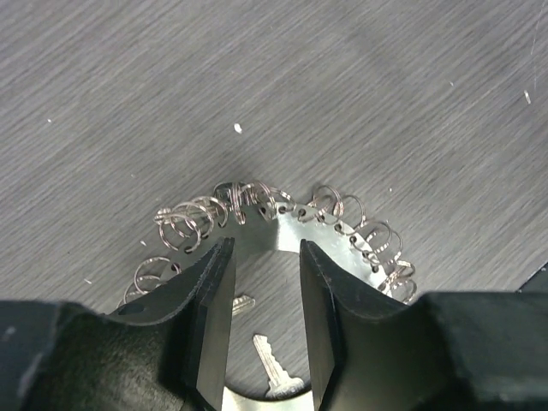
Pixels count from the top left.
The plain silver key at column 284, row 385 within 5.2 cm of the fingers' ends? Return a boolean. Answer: false
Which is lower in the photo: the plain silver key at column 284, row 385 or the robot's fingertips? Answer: the plain silver key at column 284, row 385
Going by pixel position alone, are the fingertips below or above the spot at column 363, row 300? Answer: above
